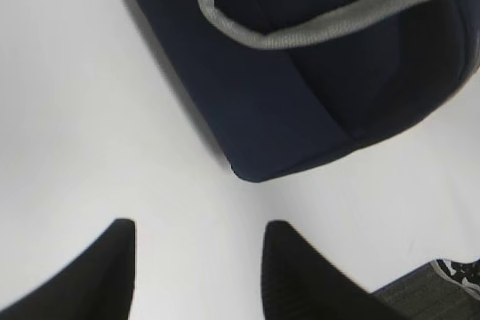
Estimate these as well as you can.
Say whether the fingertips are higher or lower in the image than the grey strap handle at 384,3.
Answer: Lower
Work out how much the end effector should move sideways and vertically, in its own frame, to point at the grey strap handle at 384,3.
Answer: Right 0.082m; up 0.063m
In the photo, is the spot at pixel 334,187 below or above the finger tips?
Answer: Above
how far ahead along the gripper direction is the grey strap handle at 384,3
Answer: 0.108m
